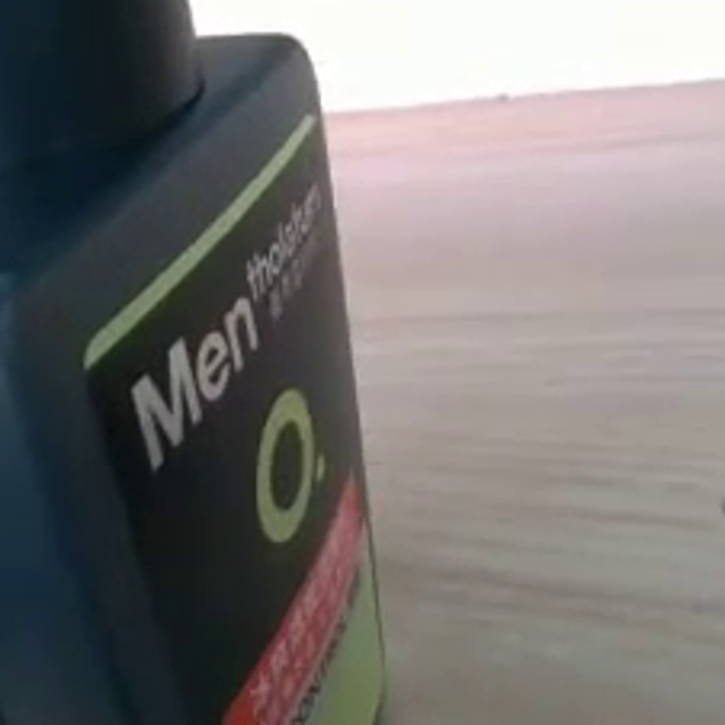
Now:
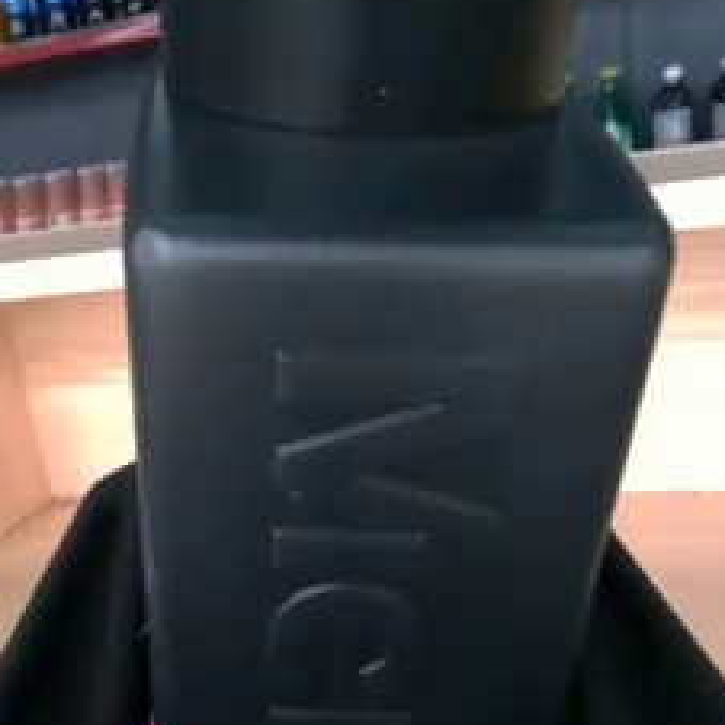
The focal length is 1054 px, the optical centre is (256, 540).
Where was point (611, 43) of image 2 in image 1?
out of view
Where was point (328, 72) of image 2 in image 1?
on the gripper
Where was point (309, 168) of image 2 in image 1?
on the gripper
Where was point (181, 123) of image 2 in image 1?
on the gripper
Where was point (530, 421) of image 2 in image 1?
on the gripper
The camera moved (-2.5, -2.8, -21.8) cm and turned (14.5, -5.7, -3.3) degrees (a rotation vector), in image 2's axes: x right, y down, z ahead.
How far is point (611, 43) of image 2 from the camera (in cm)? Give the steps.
In image 1: out of view, so can't triangulate
Depth by eye: about 186.7 cm
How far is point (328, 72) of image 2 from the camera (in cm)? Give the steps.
In image 1: it moves with the camera, so can't triangulate
Depth by eye: about 6.8 cm
